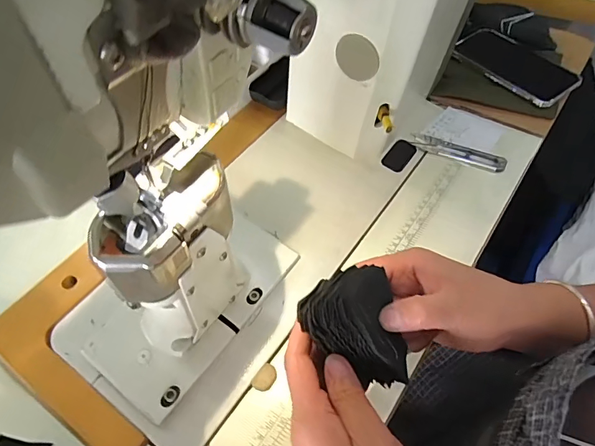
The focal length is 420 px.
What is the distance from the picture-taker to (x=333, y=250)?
17.71 inches

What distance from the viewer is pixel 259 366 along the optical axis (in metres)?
0.379

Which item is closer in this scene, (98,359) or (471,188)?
(98,359)

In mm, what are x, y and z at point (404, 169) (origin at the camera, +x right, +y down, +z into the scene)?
(132, -65, 510)

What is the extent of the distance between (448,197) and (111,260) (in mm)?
373

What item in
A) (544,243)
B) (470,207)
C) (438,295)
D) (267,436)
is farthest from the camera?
(544,243)

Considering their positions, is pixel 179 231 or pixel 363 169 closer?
pixel 179 231

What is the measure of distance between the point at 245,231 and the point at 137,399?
0.618 ft

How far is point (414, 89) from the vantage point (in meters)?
0.564

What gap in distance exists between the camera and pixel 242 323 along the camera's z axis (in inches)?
15.56

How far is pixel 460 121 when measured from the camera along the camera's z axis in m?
0.550

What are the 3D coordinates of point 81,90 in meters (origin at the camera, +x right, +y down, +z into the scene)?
(-0.064, -0.040, 0.124)

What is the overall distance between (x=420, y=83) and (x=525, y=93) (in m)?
0.137

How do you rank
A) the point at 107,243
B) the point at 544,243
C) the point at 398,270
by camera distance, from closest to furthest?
the point at 107,243 → the point at 398,270 → the point at 544,243

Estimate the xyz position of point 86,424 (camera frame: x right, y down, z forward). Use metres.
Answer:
(-0.180, 0.171, 0.354)

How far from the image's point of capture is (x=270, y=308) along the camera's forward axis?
0.409 m

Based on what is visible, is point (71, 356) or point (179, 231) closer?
point (179, 231)

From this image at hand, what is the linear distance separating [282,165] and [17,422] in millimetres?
358

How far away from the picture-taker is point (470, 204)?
1.548ft

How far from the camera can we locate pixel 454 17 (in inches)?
19.62

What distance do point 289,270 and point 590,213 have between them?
0.401 meters

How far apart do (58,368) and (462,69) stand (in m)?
0.608

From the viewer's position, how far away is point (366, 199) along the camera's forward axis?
0.485 metres
